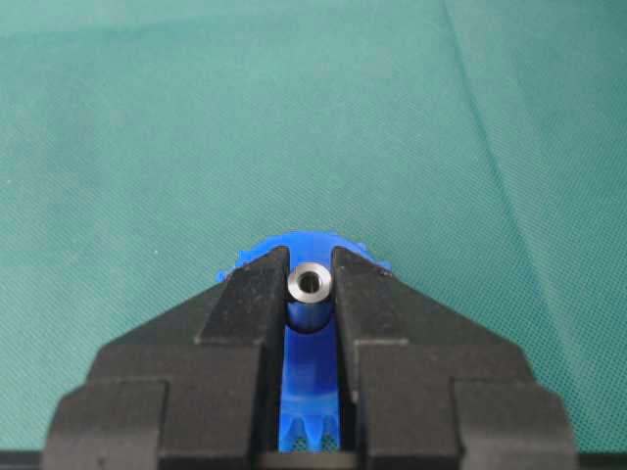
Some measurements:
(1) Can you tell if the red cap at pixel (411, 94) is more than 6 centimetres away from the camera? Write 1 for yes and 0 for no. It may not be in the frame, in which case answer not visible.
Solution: not visible
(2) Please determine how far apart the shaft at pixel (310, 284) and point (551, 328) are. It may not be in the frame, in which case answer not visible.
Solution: 10.9 centimetres
